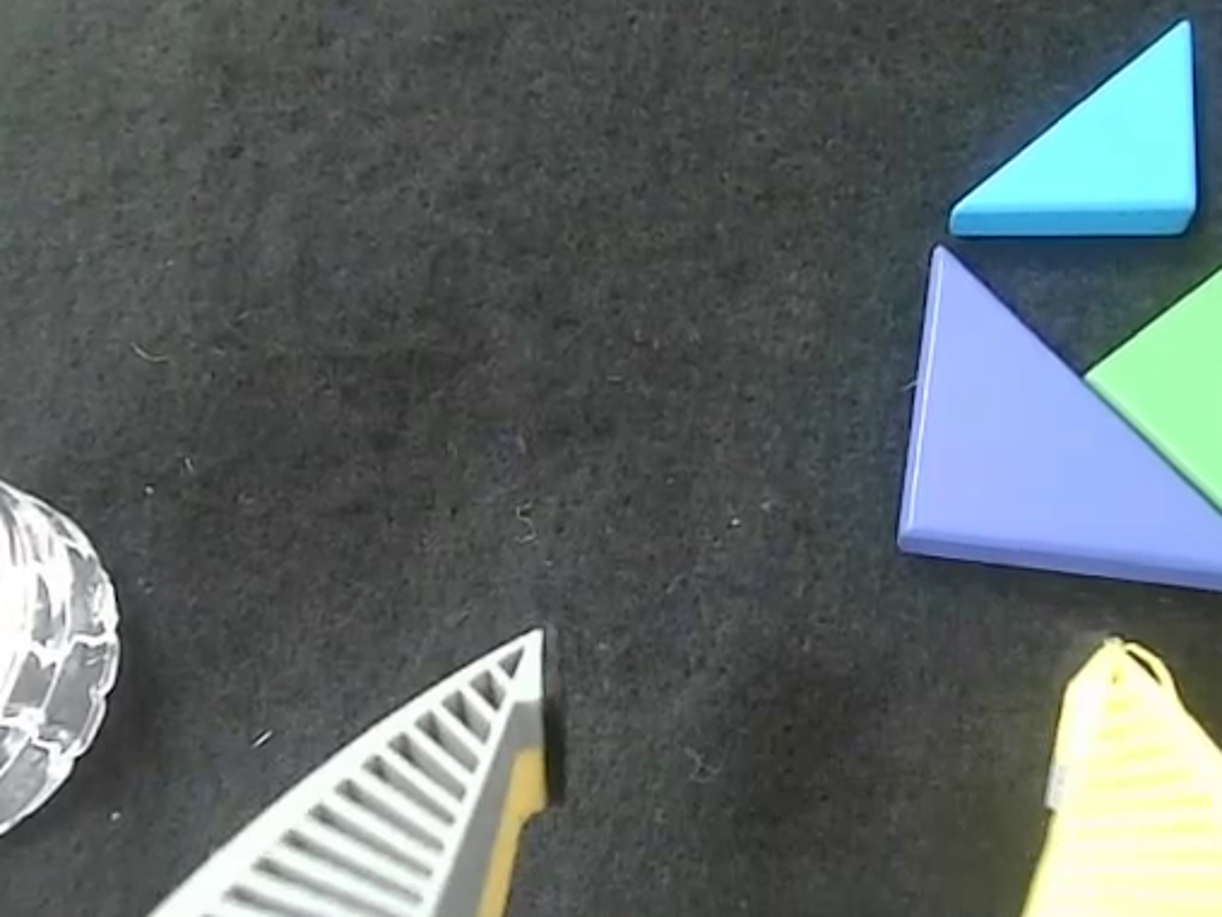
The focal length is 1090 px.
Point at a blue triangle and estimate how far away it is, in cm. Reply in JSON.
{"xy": [1112, 172], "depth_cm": 16.1}
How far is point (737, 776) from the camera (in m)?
0.151
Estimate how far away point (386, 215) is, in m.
0.197
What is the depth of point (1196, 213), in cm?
16.4
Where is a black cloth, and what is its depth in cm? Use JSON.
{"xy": [434, 275], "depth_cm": 19.1}
